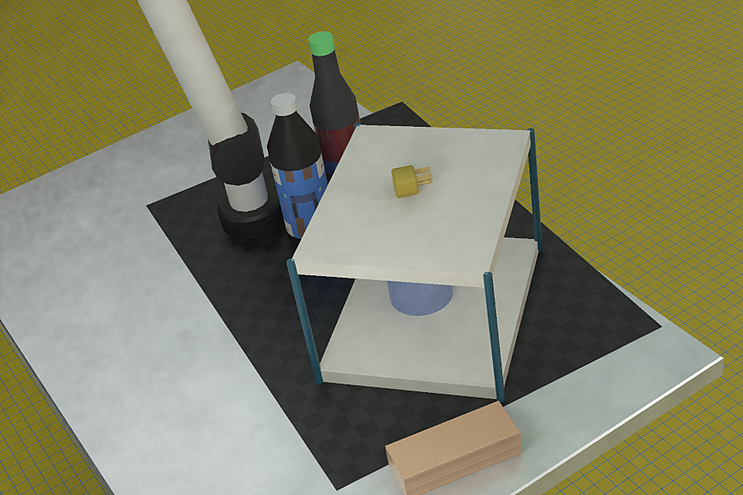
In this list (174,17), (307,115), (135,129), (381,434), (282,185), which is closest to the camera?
(381,434)

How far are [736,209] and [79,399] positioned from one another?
1632mm

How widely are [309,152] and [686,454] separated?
0.986 metres

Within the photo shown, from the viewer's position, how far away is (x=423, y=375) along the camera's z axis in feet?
4.175

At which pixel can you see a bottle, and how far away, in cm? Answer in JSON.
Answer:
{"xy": [330, 103], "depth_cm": 147.4}

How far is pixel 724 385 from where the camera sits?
2139 mm

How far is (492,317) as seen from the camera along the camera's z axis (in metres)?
1.173

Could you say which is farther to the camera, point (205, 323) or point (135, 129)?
point (135, 129)

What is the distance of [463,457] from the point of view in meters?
1.162

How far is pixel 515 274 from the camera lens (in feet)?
4.526

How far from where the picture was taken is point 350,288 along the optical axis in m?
1.427

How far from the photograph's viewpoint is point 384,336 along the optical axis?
1328mm

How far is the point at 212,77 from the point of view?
140.4 centimetres

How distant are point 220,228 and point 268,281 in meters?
0.140

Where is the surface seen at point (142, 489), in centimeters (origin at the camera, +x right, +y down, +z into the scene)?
(-23.8, 25.1, 122.7)

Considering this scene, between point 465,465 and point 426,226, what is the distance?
245mm

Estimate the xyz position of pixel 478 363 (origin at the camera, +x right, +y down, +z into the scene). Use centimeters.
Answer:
(11.5, 12.5, 127.4)

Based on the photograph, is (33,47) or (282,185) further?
(33,47)
